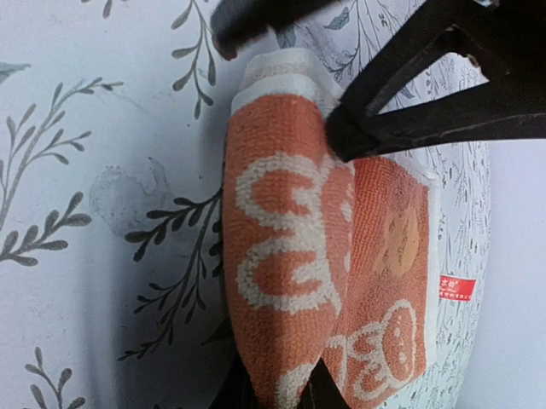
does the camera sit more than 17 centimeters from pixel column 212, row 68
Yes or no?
No
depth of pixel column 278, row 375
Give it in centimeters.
Its depth is about 6.1 centimeters.
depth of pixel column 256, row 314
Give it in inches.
Its depth is about 2.6 inches.
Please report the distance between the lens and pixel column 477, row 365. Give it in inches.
Roughly 16.2 inches.
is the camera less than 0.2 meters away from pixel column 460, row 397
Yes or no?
No
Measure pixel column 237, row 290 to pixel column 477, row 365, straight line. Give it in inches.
Best guess: 24.0 inches.
